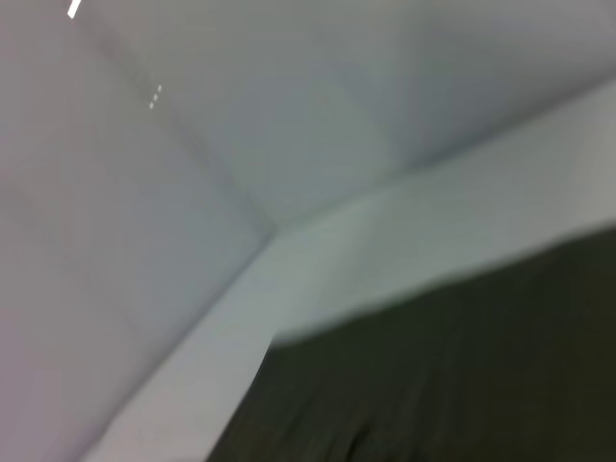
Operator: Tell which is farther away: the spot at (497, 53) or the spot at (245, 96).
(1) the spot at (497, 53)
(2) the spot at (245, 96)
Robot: 2
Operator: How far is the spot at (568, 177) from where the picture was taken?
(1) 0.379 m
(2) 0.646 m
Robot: 2
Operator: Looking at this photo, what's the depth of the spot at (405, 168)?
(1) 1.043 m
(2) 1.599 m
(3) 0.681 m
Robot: 1
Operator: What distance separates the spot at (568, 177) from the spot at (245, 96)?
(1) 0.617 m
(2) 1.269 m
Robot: 1
